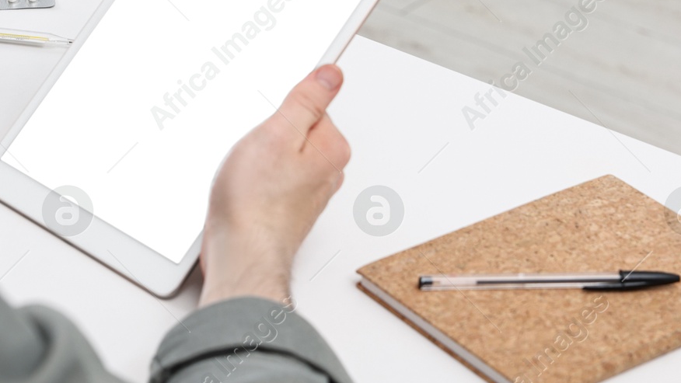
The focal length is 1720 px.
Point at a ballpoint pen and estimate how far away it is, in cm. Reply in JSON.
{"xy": [553, 280], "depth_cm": 88.6}
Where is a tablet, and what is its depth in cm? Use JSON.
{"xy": [186, 70], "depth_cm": 96.0}
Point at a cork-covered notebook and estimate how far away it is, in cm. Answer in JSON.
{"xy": [575, 321], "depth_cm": 86.5}
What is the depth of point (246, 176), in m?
0.890
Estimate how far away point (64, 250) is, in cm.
91.1
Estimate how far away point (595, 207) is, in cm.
94.4
